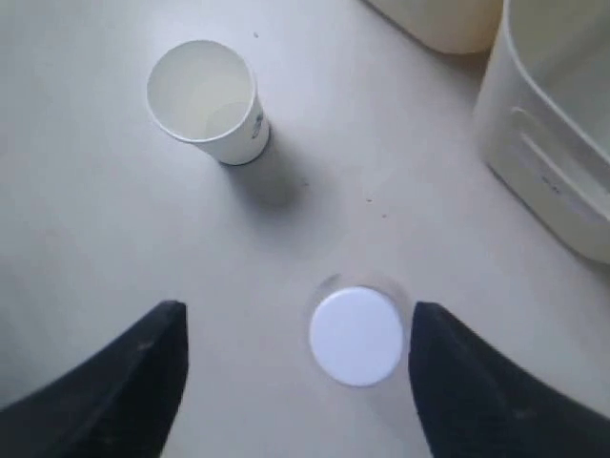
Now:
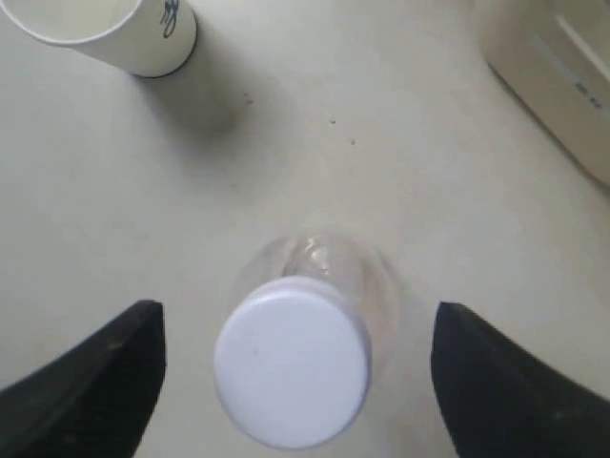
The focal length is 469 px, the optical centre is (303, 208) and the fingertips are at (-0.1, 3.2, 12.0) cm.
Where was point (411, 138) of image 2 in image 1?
[428, 214]
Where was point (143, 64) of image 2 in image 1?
[232, 156]
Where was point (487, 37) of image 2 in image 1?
[482, 143]
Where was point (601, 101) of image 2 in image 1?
[559, 189]
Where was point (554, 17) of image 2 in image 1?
[519, 133]
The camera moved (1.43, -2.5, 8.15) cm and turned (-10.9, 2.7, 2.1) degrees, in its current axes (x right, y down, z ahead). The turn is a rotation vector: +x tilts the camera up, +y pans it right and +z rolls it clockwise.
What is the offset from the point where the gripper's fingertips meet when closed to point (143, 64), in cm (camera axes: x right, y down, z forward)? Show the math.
Match in image 1: (232, 156)
Lens distortion: small
With the camera's turn undone = (232, 156) rotated by (10.9, -2.7, -2.1) degrees = (202, 65)
Parallax in x = 202 - 143 = 59 px
Pixels from centre = 202 - 303 = -101 px
Depth = (focal length * move right - pixels from centre * move ahead) / parallax = (469 * 1.43 - (-101) * 8.15) / 59 = (670.67 - (-823.15)) / 59 = 1493.82 / 59 = 25.3 cm
Right of the camera = (x - centre x) * depth / focal length = (143 - 303) * 25.3 / 469 = -8.6 cm
Down from the camera = (y - centre y) * depth / focal length = (64 - 208) * 25.3 / 469 = -7.8 cm
From the fingertips = (right, down, depth) - fingertips = (-8.6, -7.8, 25.3) - (-0.1, 3.2, 12.0) = (-8.5, -11.0, 13.3) cm
Between the fingers? no
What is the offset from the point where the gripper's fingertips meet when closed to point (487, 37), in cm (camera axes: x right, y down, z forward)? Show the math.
Match in image 1: (482, 143)
Lens distortion: small
With the camera's turn undone = (482, 143) rotated by (10.9, -2.7, -2.1) degrees = (461, 44)
Parallax in x = 461 - 487 = -26 px
Pixels from centre = 461 - 303 = 158 px
Depth = (focal length * move right - pixels from centre * move ahead) / parallax = (469 * 1.43 - 158 * 8.15) / (-26) = (670.67 - 1287.7) / (-26) = -617.03 / (-26) = 23.7 cm
Right of the camera ≈ 9.2 cm
Down from the camera ≈ -8.6 cm
From the fingertips = (right, down, depth) - fingertips = (9.2, -8.6, 23.7) - (-0.1, 3.2, 12.0) = (9.3, -11.8, 11.7) cm
Between the fingers? no
